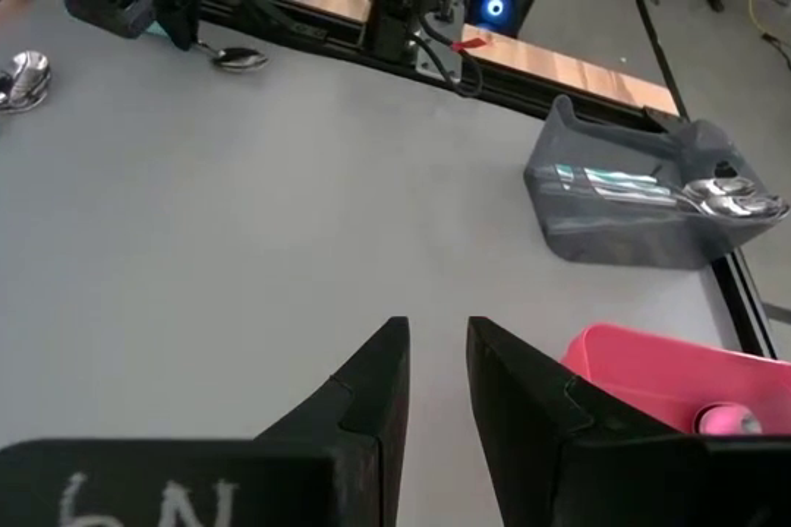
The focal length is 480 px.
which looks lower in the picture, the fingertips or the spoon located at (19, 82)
The fingertips.

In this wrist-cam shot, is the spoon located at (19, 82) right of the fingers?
No.

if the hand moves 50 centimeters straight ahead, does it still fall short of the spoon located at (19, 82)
No.

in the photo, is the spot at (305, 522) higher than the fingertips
No.

